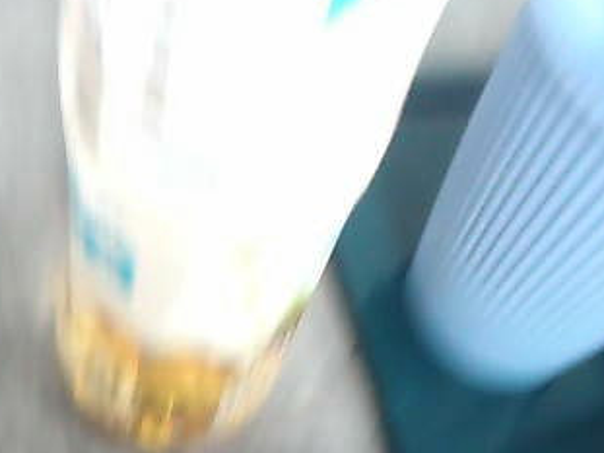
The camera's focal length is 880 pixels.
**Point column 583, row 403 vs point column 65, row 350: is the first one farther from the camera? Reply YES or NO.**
YES.

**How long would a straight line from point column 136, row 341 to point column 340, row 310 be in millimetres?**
The distance from point column 136, row 341 to point column 340, row 310 is 100 mm.

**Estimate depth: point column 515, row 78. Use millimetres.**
The camera sees point column 515, row 78 at a depth of 204 mm.

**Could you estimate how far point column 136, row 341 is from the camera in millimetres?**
From the viewpoint of this photo, point column 136, row 341 is 183 mm away.

